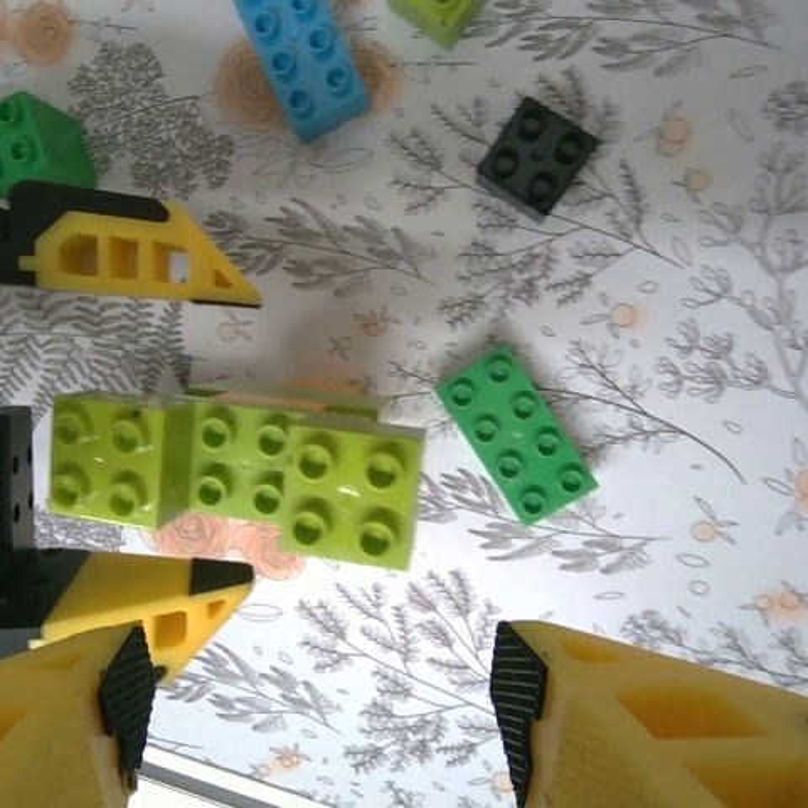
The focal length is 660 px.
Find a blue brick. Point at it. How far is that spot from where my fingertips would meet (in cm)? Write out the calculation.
Where the fingertips would meet: at (323, 653), depth ≈ 9.3 cm
Blue brick: at (303, 54), depth ≈ 24.9 cm
Forward = object depth - fingertip depth = 24.9 - 9.3 = 15.6 cm
Right of the fingertips ≈ -0.5 cm
Down from the fingertips ≈ -16.9 cm
Total distance = sqrt(forward^2 + right^2 + down^2) = sqrt(15.6^2 + (-0.5)^2 + (-16.9)^2) = 23.0 cm
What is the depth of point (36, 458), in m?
0.314
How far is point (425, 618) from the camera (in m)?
0.281
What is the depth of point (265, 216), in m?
0.278
